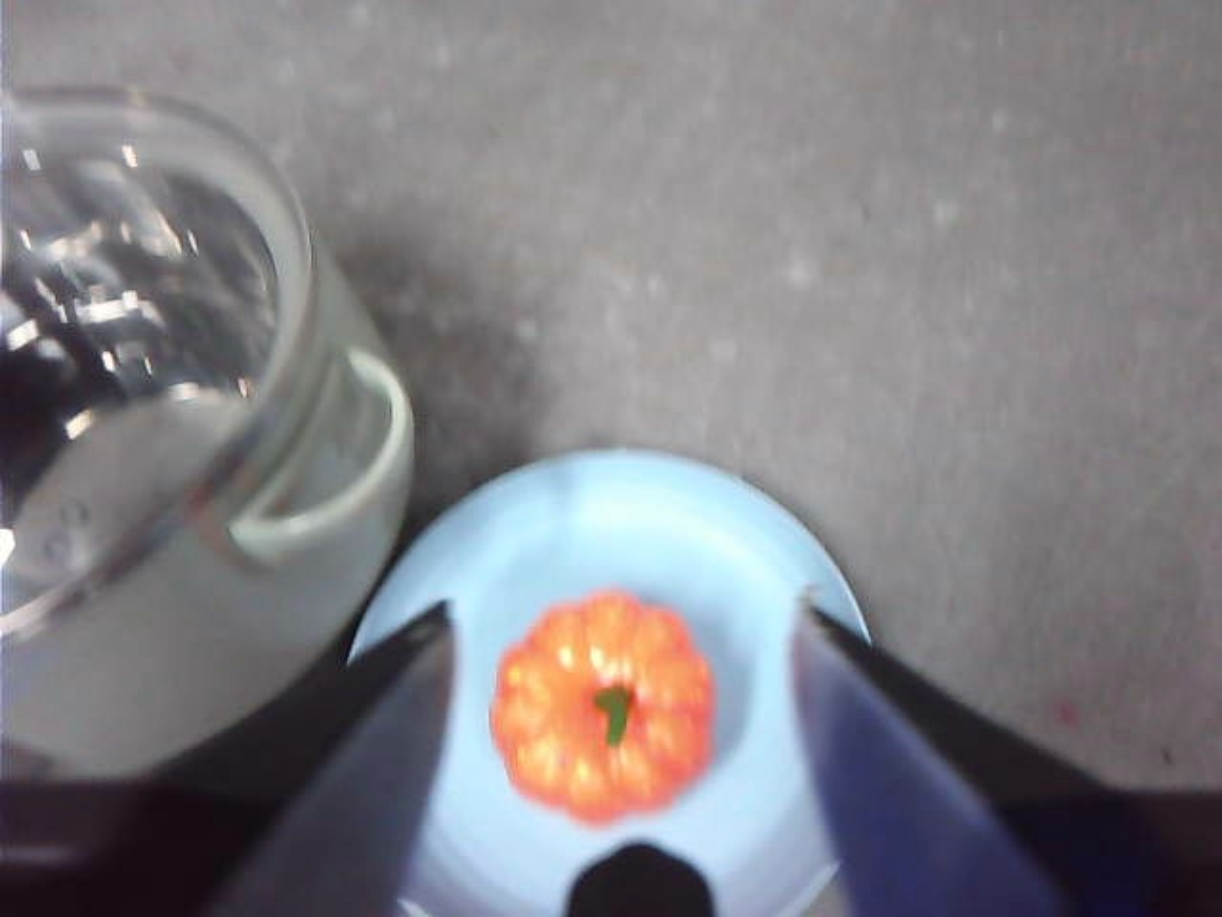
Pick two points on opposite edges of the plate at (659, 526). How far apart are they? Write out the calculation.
Actual size ~ 15.6 cm
Opposite edges: (610, 451), (610, 851)
Size in pixels = 851 - 451 = 400 px
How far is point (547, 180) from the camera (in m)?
0.49
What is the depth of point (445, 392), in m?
0.42
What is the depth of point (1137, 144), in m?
0.47
